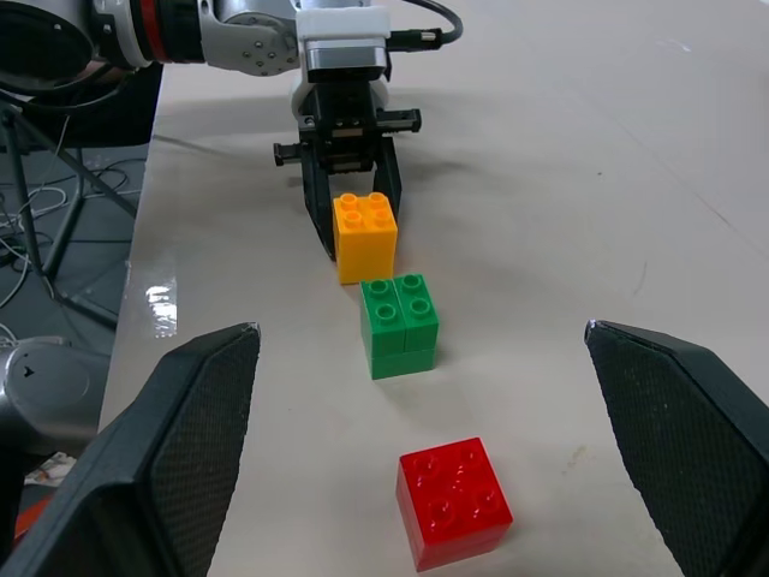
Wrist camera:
A curtain is raised over the photo from its bottom edge. Which of the red cube near [458, 517] or the orange-yellow cube near [364, 221] gets covered first?
The red cube.

Suppose the wrist-camera picture is spun 180 degrees. Of the red cube near [458, 517] or the orange-yellow cube near [364, 221], which ends up closer to the image's bottom?
The orange-yellow cube.

Suppose the orange-yellow cube near [364, 221] and the red cube near [458, 517] traded spots. Would the orange-yellow cube near [364, 221] then be farther from the camera than the red cube near [458, 517]?
No.

Suppose a laser rangefinder on the camera measures both. Which reflection returns later, the red cube near [458, 517] or the orange-yellow cube near [364, 221]?
The orange-yellow cube.

